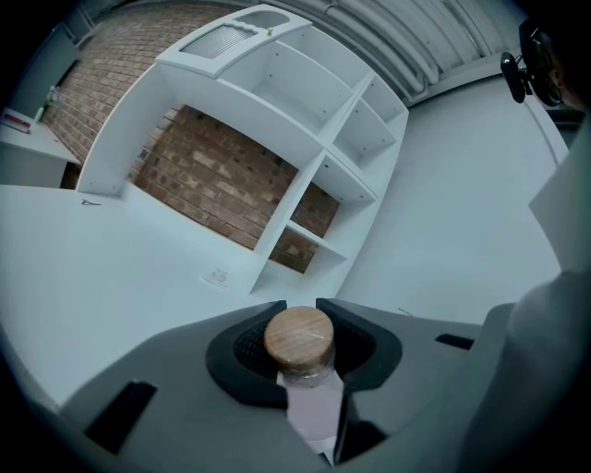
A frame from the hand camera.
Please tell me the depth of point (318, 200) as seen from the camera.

0.727 metres

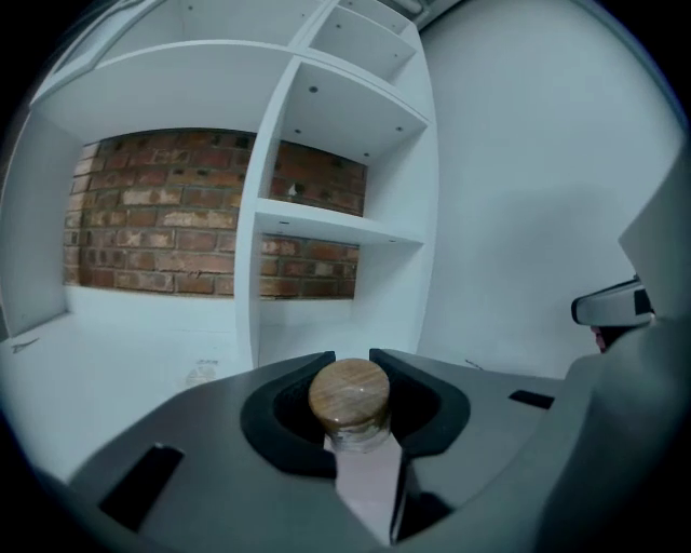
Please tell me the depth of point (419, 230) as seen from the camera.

0.275 metres

